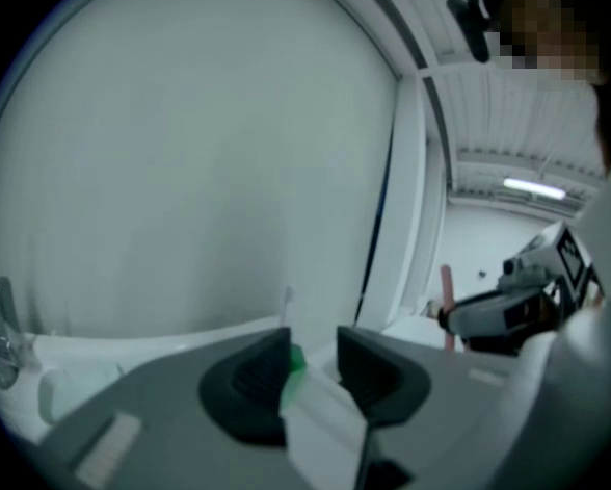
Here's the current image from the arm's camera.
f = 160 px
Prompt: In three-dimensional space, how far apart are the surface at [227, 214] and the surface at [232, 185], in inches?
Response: 2.7in

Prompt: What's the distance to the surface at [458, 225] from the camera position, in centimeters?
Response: 256.5cm

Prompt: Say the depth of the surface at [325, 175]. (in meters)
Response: 0.529m

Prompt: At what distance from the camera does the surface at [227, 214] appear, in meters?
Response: 0.340m

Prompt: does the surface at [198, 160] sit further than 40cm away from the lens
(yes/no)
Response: No

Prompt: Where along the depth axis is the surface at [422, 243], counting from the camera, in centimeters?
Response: 153.6cm

